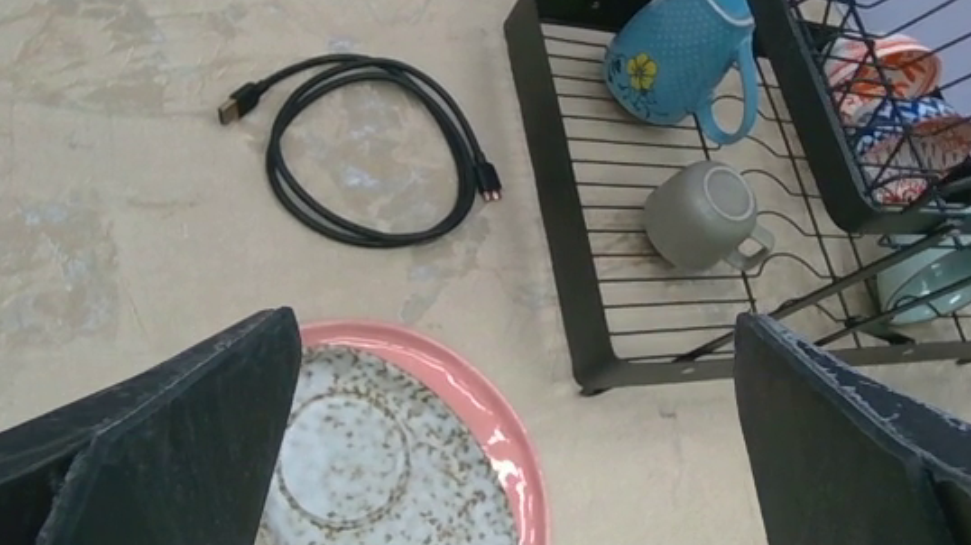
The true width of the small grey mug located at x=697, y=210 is 7.2cm.
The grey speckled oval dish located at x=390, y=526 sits 38.5cm from the camera.
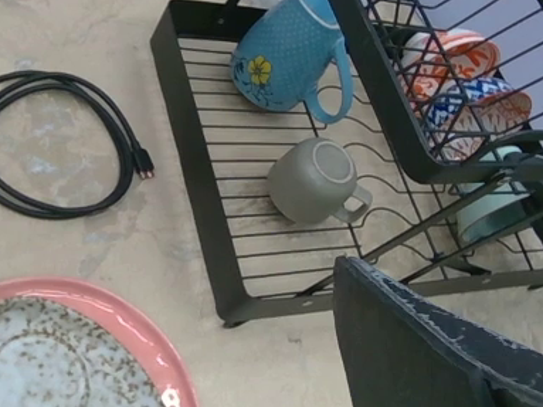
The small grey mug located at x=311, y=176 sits 49.7cm from the camera.
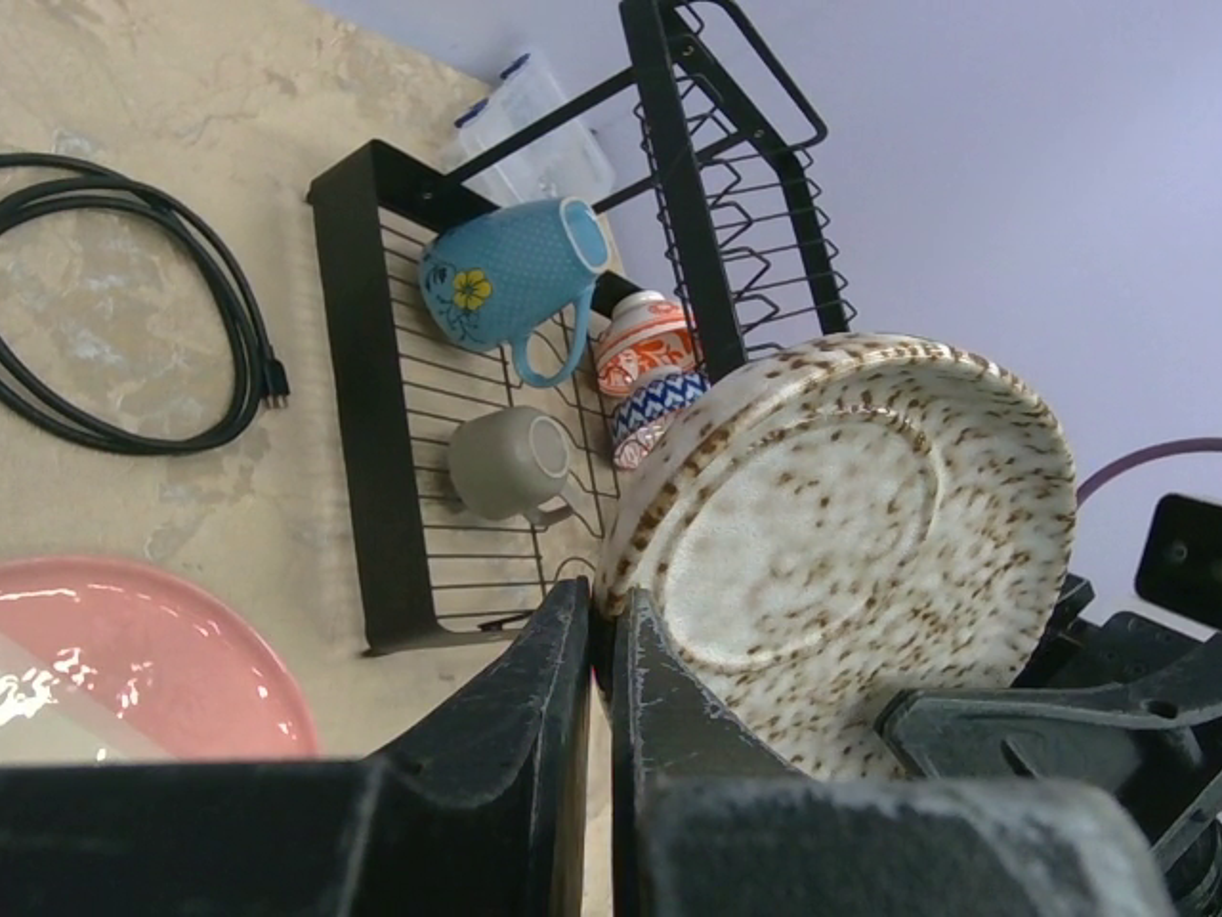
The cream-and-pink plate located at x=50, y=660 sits 30.2cm from the camera.
